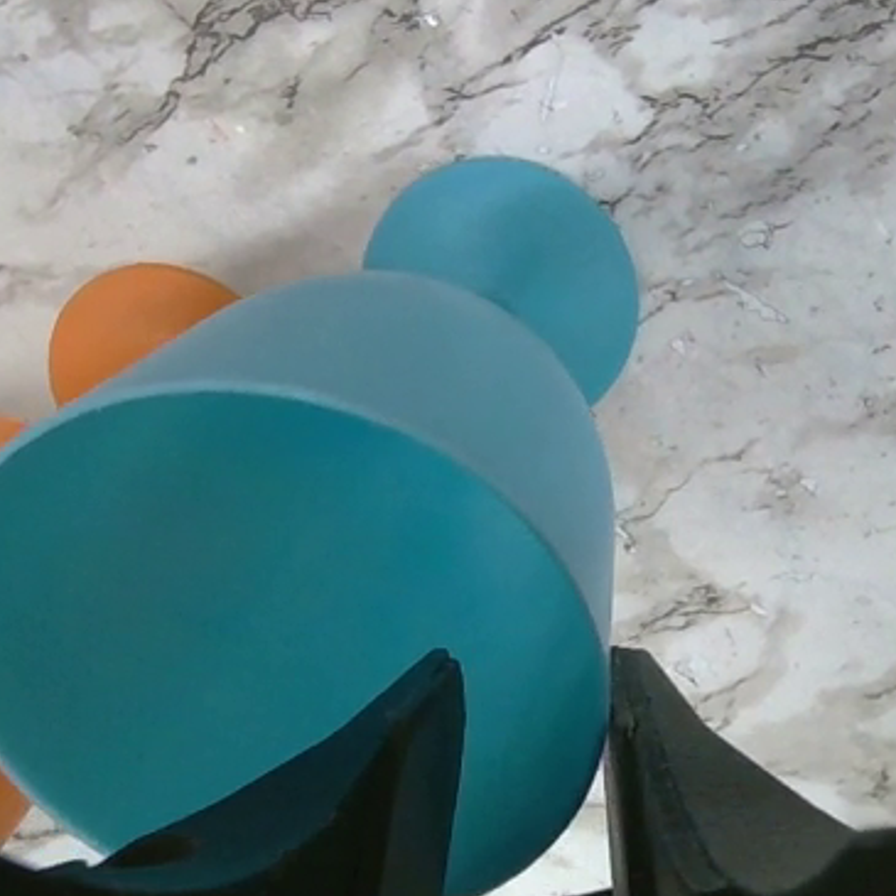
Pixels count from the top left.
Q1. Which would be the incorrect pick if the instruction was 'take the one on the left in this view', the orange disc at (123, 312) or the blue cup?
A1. The blue cup

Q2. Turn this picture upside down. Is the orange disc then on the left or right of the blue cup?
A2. Right

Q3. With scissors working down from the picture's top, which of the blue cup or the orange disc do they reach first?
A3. The orange disc

